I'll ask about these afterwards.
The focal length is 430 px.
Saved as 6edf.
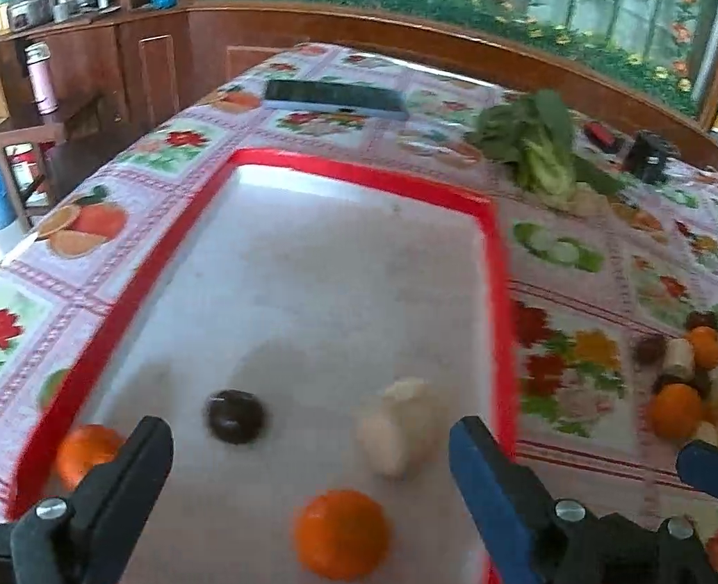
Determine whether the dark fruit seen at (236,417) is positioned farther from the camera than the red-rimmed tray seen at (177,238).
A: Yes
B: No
B
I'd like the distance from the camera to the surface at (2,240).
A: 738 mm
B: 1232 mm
B
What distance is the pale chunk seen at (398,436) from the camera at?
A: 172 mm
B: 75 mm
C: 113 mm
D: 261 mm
A
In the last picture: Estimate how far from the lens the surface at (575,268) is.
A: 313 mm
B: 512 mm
A
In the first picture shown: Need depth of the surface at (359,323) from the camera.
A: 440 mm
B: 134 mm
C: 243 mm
C
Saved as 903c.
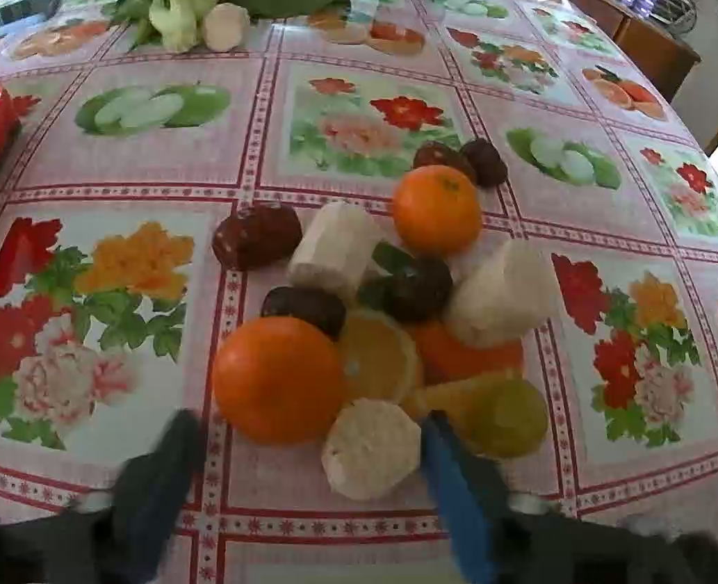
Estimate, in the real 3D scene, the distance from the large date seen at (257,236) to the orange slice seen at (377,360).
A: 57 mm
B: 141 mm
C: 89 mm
A
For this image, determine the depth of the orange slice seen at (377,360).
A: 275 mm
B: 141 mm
B
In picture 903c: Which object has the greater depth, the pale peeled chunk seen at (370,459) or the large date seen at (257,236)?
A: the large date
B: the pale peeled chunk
A
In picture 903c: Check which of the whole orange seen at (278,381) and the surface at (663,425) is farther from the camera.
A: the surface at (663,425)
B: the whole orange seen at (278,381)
A
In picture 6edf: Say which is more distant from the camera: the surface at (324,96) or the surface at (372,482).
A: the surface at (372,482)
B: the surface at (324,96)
B
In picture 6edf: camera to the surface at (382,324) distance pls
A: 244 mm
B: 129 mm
A
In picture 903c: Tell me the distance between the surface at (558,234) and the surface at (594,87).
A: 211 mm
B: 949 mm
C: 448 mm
A
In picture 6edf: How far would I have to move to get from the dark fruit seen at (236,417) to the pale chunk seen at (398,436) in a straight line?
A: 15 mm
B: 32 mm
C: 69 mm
C
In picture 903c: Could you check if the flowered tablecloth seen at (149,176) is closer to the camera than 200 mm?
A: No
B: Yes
B
